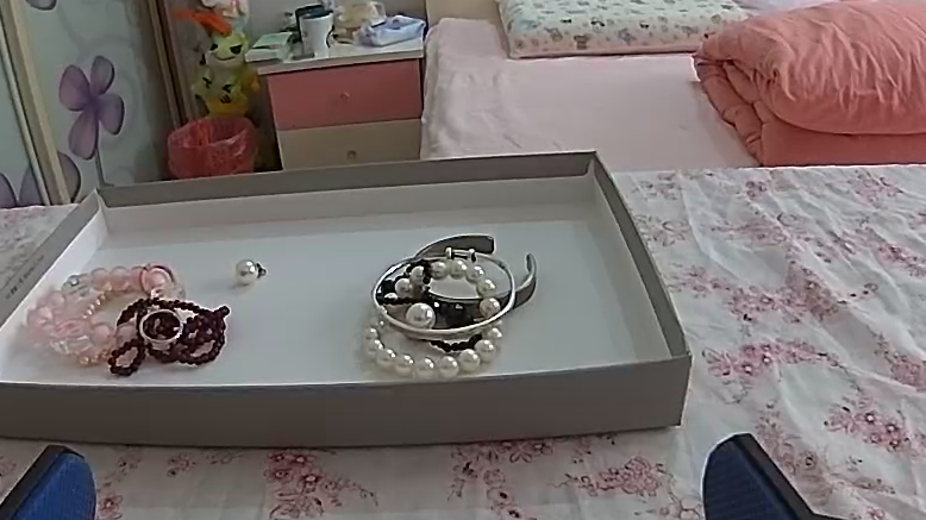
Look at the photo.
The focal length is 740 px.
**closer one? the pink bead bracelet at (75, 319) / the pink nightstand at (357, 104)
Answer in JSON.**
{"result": "pink bead bracelet"}

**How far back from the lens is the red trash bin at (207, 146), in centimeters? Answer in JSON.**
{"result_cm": 197.5}

